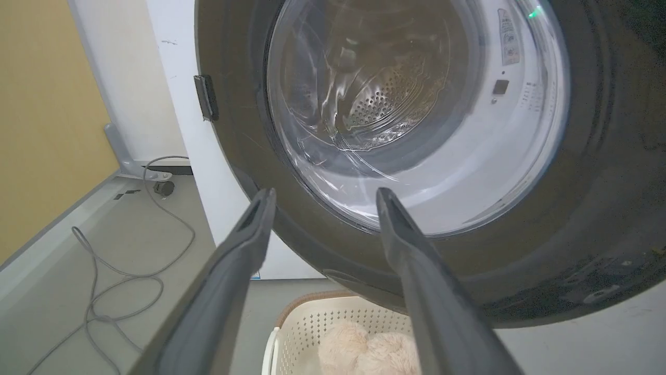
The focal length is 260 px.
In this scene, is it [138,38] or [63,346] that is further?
[138,38]

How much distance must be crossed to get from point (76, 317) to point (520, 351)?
39.07 inches

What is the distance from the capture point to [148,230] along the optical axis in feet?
2.612

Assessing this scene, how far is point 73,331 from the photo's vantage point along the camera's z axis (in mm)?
529

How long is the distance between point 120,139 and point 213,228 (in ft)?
2.367

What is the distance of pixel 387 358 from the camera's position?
0.327m

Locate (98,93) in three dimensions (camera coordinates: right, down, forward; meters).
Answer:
(-0.788, -0.296, 0.830)

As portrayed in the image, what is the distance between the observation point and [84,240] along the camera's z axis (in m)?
0.756

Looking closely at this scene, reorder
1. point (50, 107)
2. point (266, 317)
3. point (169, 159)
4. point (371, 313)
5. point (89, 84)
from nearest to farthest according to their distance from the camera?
point (371, 313) < point (266, 317) < point (50, 107) < point (89, 84) < point (169, 159)

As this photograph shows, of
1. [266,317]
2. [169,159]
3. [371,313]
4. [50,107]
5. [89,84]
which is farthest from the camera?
[169,159]

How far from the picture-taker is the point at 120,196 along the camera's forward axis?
95.3 centimetres

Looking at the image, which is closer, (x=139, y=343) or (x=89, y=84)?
(x=139, y=343)

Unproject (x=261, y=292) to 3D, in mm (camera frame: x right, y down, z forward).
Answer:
(-168, 276, 619)

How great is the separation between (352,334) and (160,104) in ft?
3.145

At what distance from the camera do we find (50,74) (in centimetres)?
66.8

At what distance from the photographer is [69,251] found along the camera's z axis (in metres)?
0.721

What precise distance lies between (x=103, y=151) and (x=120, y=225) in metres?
0.278

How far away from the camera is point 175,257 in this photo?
2.333ft

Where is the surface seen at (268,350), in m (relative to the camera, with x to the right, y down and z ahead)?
(-0.090, 0.245, 0.361)

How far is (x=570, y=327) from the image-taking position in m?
0.547

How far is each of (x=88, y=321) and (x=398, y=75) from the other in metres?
0.840

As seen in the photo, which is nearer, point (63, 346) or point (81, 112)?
point (63, 346)

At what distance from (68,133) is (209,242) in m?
0.551
